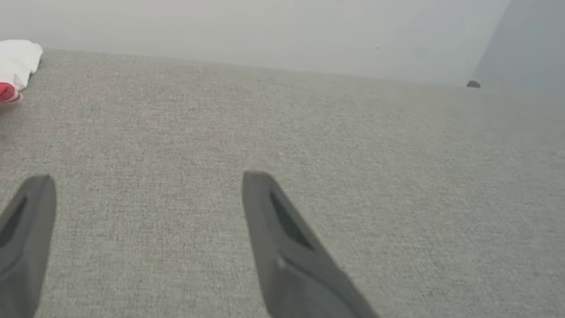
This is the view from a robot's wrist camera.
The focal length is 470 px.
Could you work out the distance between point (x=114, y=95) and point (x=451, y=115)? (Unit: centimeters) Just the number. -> 25.5
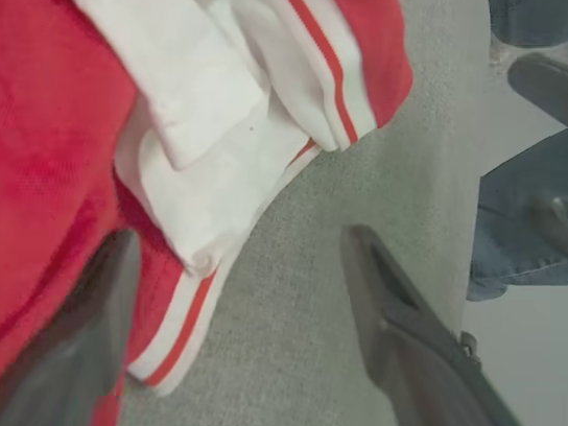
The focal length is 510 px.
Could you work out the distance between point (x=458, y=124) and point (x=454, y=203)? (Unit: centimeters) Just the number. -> 4.8
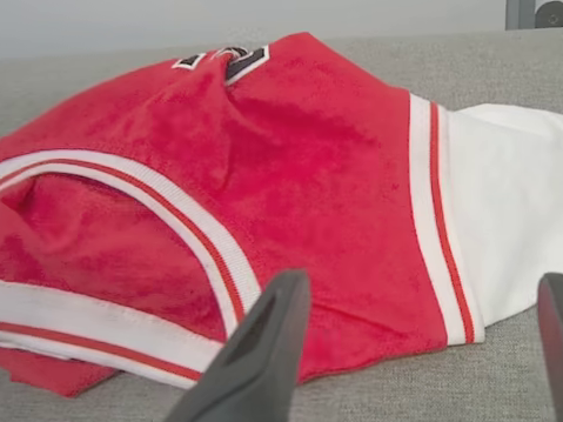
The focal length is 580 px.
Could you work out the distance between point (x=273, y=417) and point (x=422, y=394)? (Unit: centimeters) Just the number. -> 14.0
